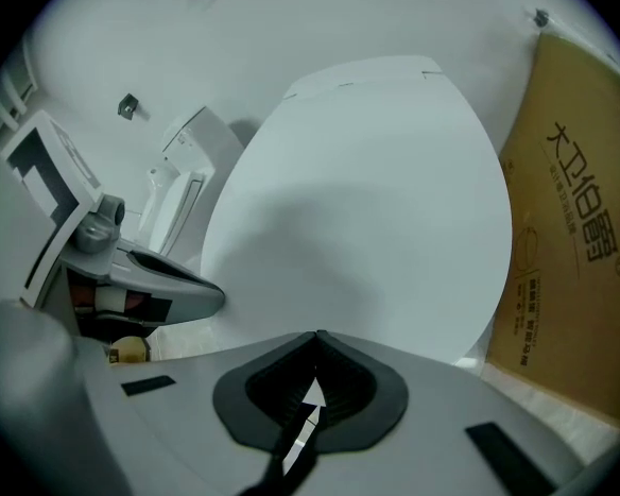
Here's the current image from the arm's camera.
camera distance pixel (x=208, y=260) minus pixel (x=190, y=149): -14.6 inches
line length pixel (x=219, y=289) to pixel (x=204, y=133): 29.5 inches
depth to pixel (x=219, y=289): 5.4 inches
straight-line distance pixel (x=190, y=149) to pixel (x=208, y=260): 27.9 inches
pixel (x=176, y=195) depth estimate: 22.4 inches
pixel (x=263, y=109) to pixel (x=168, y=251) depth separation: 3.6 inches
